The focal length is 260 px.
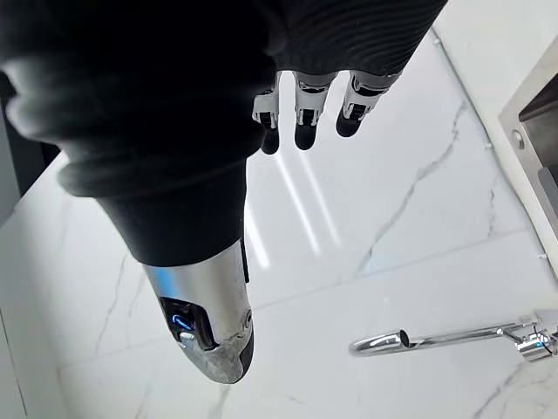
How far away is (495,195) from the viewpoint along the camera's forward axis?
0.451 metres

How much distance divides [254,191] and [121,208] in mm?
607

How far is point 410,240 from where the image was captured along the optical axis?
19.83 inches

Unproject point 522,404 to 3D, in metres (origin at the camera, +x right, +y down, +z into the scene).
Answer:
(0.414, 0.307, 0.424)

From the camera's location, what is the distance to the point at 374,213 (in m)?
0.531

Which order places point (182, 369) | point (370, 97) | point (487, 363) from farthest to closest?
point (182, 369)
point (487, 363)
point (370, 97)

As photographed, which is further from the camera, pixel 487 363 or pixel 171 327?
pixel 487 363

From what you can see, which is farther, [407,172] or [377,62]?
[407,172]

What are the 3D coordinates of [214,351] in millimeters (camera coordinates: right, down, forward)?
(-19, 42, 85)

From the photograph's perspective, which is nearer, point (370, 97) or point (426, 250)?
point (370, 97)

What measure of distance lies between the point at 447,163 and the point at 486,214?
0.355ft

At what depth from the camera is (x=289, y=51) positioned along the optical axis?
0.081 m

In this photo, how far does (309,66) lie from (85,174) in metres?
0.076

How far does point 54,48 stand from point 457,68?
0.603m

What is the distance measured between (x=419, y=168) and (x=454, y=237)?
0.457ft

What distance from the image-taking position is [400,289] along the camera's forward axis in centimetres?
50.8

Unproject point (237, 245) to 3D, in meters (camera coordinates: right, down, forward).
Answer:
(-0.010, 0.008, 0.079)

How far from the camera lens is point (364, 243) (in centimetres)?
53.7

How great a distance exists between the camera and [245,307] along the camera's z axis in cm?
8.8

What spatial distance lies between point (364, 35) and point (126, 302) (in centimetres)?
92.8

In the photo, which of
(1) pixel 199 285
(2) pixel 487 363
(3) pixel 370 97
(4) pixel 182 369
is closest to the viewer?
(1) pixel 199 285

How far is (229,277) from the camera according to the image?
0.080 metres

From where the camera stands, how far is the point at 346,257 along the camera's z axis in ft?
1.812
